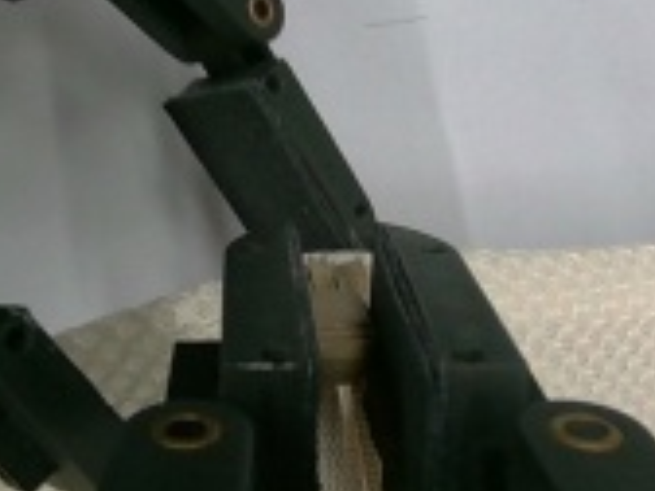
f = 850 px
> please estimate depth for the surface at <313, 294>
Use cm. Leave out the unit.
9.6
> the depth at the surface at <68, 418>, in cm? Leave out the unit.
11.1
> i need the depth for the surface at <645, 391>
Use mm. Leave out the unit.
164
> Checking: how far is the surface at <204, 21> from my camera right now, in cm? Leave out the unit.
12.9
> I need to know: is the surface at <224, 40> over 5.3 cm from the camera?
Yep.
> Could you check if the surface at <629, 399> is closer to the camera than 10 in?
Yep.
